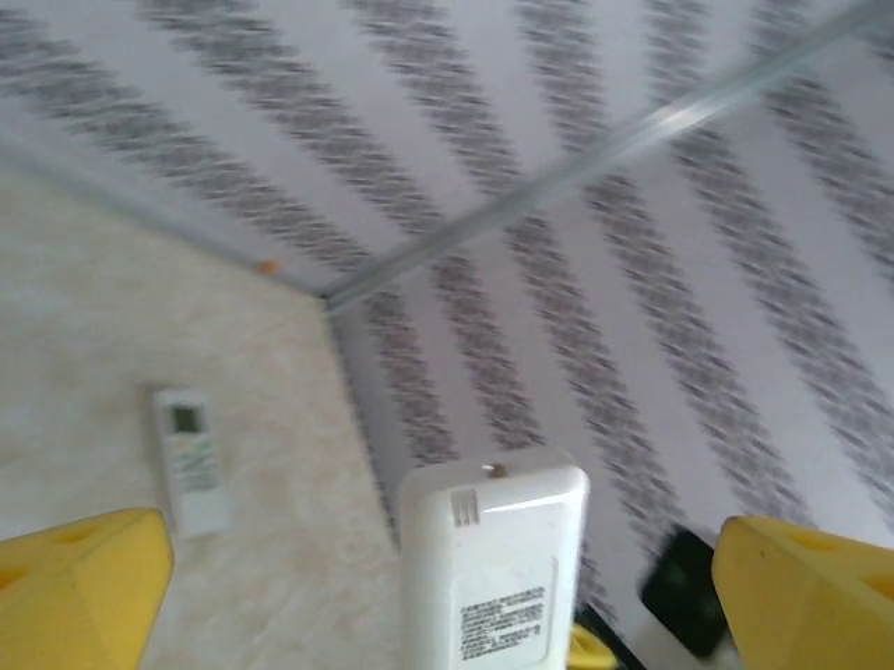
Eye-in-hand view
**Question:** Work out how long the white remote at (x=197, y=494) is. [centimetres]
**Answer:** 13.0 cm.

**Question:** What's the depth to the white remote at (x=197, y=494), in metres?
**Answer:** About 0.474 m from the camera.

